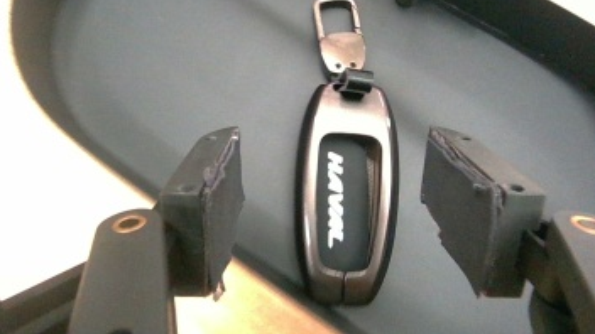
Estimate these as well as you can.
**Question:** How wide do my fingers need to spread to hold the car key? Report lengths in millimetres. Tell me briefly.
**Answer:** Close to 39 mm.

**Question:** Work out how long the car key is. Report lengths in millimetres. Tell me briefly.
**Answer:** close to 131 mm

